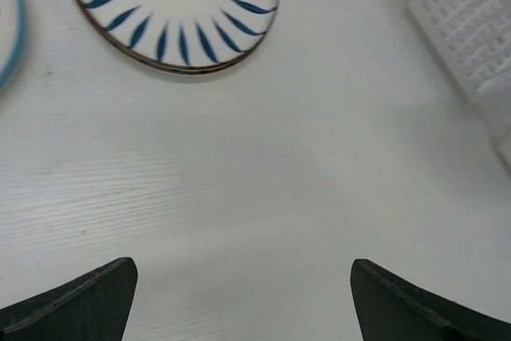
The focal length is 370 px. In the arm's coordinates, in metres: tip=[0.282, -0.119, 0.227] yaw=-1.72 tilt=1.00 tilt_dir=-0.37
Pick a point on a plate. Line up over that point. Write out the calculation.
Plate: pixel (178, 33)
Where the gripper would land: (180, 257)
Gap right in the image ≈ -0.010 m
Gap up in the image ≈ 0.212 m
Image right, in the arm's axes = (cos(yaw), sin(yaw)) = (cos(-1.72), sin(-1.72)) = (-0.149, -0.989)
Image up, in the arm's axes = (-sin(yaw), cos(yaw)) = (0.989, -0.149)
Move = gap right × image right + gap up × image up = -0.010 × (-0.149, -0.989) + 0.212 × (0.989, -0.149) = (0.211, -0.022) m
Target = tip + move = (0.282, -0.119) + (0.211, -0.022) = (0.493, -0.141) m
Length of the move = √(0.211² + (-0.022)²) = 0.212 m
Lined up before the move (within 0.02 m)? 0.212 ≥ 0.02, so no
